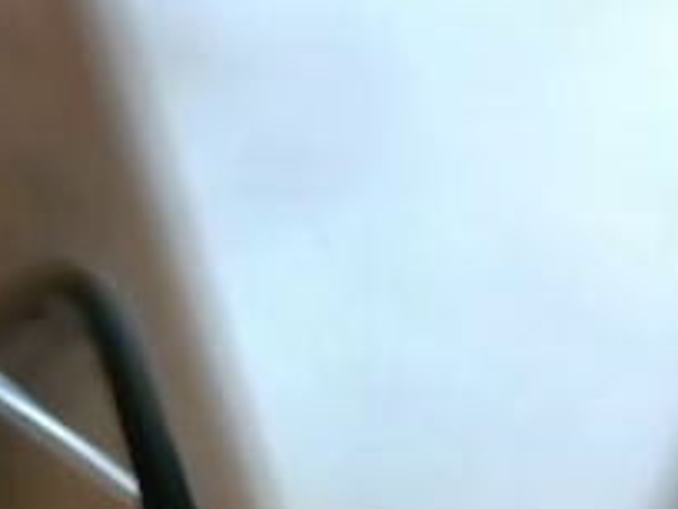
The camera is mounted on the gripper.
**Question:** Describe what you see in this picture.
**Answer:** A very blurry close-up shows a large pale bluish-white area beside a brown area, with a dark curved object and a thin shiny strip at the lower left.

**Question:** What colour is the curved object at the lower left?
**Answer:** Black

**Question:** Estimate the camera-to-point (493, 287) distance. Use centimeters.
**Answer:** 63.4 cm

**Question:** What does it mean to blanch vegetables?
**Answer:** Boil them briefly, then cool them quickly

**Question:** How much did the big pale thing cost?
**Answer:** I can't tell its price from a photo.

